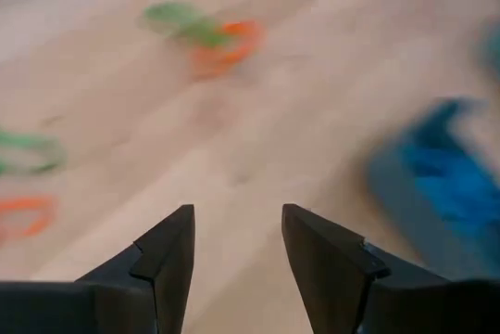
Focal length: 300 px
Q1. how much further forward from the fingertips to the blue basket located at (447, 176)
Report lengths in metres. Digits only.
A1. 0.140

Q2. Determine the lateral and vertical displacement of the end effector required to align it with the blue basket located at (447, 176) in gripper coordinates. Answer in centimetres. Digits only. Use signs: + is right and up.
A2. (19.2, -3.6)

